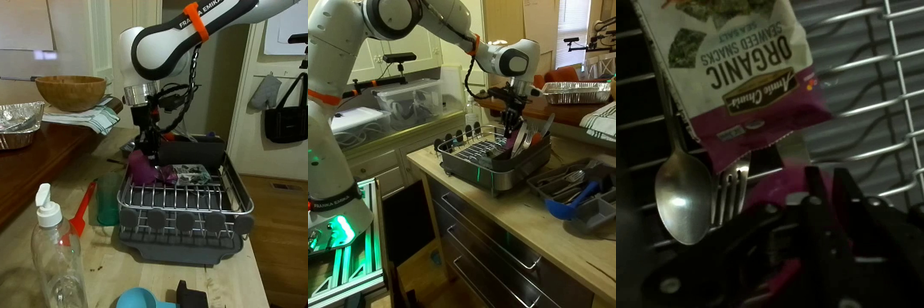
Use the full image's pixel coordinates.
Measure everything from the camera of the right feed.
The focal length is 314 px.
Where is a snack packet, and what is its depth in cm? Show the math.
Pixel: (745, 60)
Endpoints: (670, 88), (802, 28)
Apparent span = sqrt((802 - 670)^2 + (88 - 28)^2) = 145 px
True span: about 8.4 cm
Depth = focal length * true span / apparent span = 314 * 8.4 / 145 = 18.2 cm
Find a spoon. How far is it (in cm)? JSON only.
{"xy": [683, 197], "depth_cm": 22.6}
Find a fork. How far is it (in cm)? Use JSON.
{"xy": [731, 190], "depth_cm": 22.9}
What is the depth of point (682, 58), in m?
0.183
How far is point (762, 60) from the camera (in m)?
0.184
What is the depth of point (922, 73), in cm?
27.0
